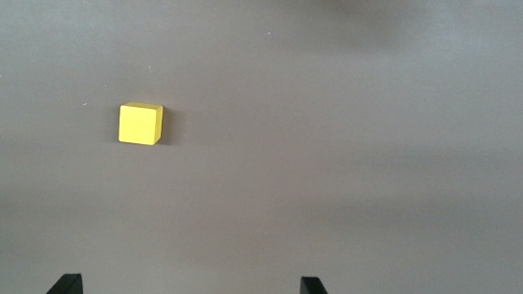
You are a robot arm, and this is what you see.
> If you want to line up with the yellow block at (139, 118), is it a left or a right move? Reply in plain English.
With respect to the fingers, the yellow block at (139, 118) is located on the left.
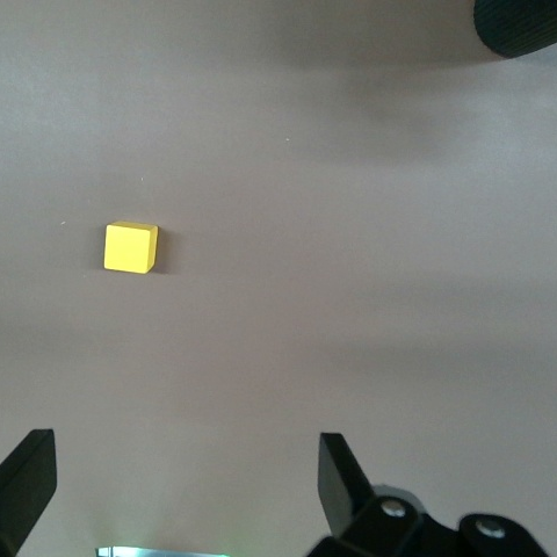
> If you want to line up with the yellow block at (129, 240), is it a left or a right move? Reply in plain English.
With respect to the fingers, the yellow block at (129, 240) is located on the left.
